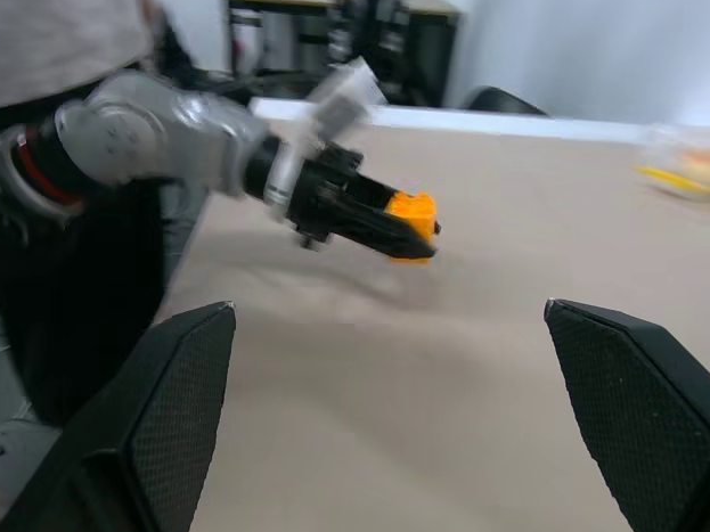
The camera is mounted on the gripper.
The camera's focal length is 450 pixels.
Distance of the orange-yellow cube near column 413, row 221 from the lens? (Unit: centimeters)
I'd estimate 31.5 cm.
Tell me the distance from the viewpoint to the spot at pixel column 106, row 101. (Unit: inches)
About 10.8 in from the camera.
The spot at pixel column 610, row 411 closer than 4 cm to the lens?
No
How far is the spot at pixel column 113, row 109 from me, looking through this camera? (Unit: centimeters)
27.4 cm from the camera.
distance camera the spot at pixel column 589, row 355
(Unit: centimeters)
About 8.5 cm.
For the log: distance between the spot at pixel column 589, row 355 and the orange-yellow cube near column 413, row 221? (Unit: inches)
It's about 9.2 in.
